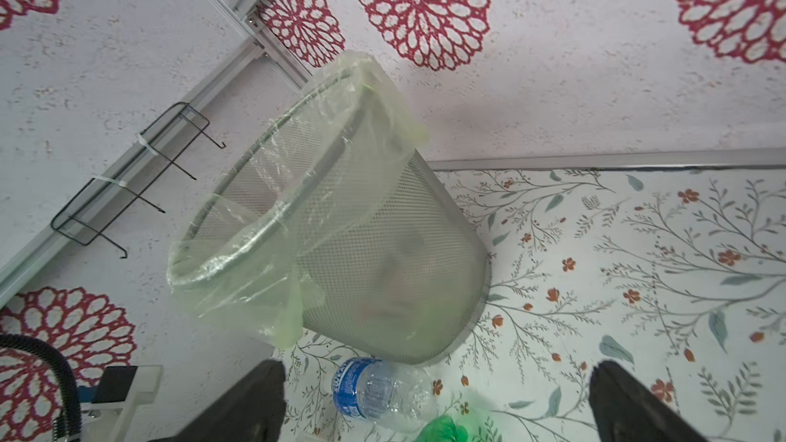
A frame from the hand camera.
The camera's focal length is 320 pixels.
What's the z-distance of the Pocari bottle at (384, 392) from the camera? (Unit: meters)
0.384 meters
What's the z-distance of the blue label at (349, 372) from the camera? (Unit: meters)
0.405 meters
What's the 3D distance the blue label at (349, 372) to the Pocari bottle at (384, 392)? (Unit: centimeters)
5.3 centimeters
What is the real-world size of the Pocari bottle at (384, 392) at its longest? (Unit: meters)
0.134 meters
